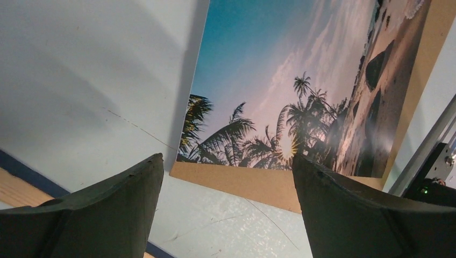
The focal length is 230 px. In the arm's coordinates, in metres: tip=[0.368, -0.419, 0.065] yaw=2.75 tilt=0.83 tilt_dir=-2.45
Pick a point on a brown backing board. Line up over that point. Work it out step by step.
Brown backing board: pixel (265, 185)
Where the gripper would land: (201, 144)
Offset right in the picture: about 0.067 m
Offset up in the picture: about -0.049 m
Picture right, in the arm's axes = (cos(yaw), sin(yaw)) = (cos(2.75), sin(2.75)) = (-0.924, 0.382)
Picture up, in the arm's axes = (-sin(yaw), cos(yaw)) = (-0.382, -0.924)
Move = offset right * picture right + offset up * picture up = 0.067 * (-0.924, 0.382) + (-0.049) * (-0.382, -0.924) = (-0.043, 0.071) m
New position = tip + move = (0.368, -0.419) + (-0.043, 0.071) = (0.325, -0.348) m
Length of the move = sqrt((-0.043)^2 + 0.071^2) = 0.083 m
Lined up to begin with (within 0.02 m)? 0.083 >= 0.02, so no
